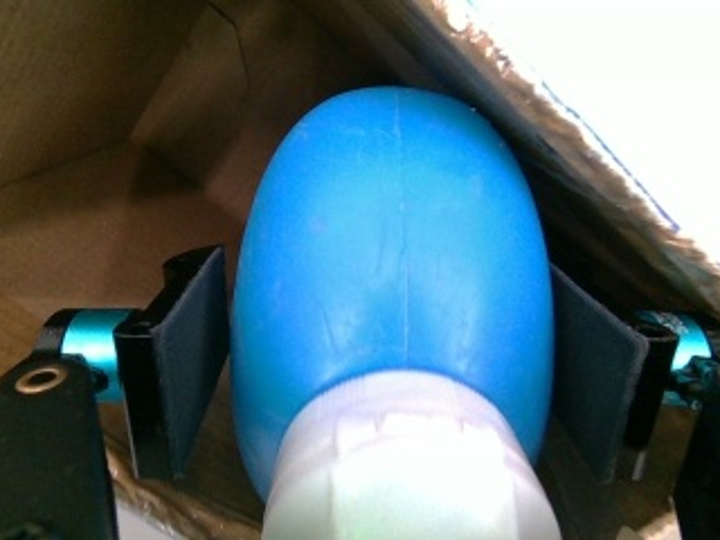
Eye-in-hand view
Distance of pixel 669,34 from the lens, in inches? 8.4
Range to pixel 138,122, in inches? 8.2
Estimate depth: pixel 210,183. Report lengths in inches. 8.9
Please identify which of pixel 293,73 and pixel 46,457 is nearest the camera. pixel 46,457
Is pixel 705,507 more than 7 in from where the picture was taken? (yes/no) no
how far away is pixel 653,329 from the camera in this shot
Report lengths in inches. 3.0
Pixel 210,183 from pixel 138,122, distance, in inches? 1.6
